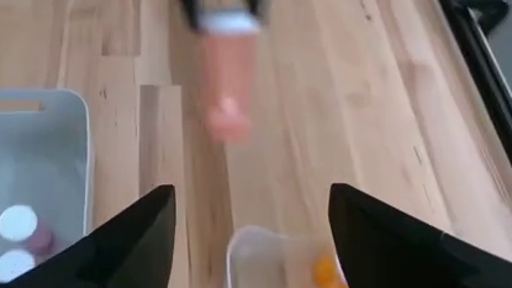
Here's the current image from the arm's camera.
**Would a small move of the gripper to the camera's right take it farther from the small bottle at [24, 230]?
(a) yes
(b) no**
(a)

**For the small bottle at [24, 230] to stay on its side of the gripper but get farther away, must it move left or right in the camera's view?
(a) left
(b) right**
(a)

